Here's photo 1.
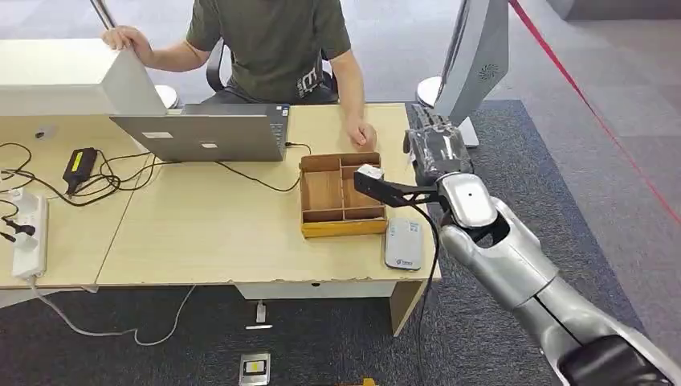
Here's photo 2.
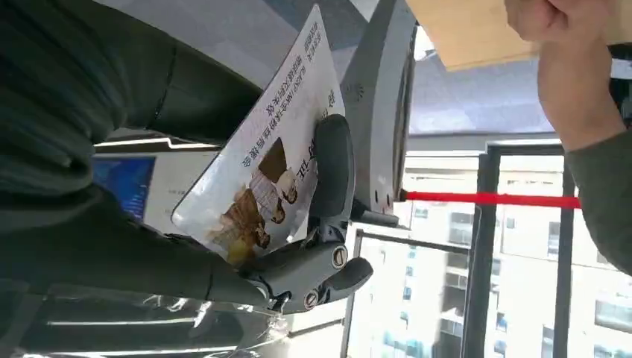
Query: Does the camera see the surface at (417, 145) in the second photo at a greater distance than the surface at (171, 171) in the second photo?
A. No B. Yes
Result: A
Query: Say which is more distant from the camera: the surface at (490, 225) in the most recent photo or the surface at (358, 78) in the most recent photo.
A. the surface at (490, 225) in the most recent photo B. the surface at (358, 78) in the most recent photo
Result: A
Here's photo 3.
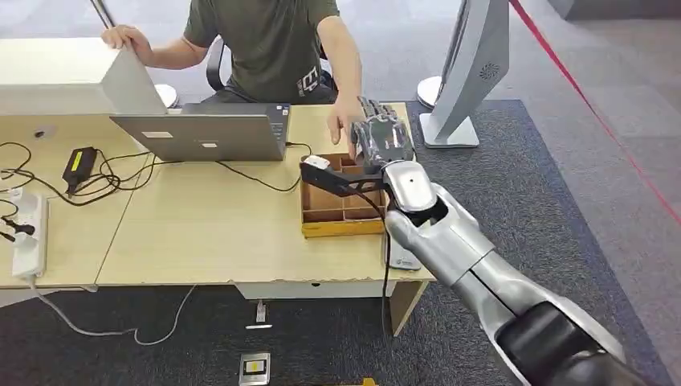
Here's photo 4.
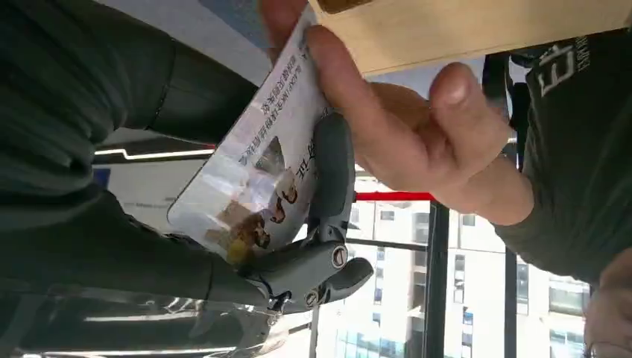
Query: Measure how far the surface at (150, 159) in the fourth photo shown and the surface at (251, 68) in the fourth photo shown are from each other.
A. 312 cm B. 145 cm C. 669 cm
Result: A
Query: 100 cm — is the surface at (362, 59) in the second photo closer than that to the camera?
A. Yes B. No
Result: B
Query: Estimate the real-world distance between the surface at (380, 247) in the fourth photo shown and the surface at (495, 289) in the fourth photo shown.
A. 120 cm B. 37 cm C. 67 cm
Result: A
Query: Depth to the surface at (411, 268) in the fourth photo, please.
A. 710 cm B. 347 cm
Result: B
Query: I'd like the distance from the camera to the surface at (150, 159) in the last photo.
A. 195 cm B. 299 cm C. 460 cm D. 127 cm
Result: C
